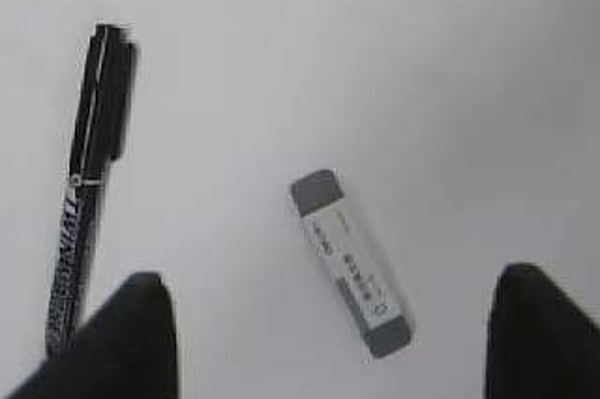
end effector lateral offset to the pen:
70 millimetres left
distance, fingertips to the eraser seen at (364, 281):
181 millimetres
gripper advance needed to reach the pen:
165 millimetres
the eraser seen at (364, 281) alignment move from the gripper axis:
11 millimetres right, 91 millimetres down
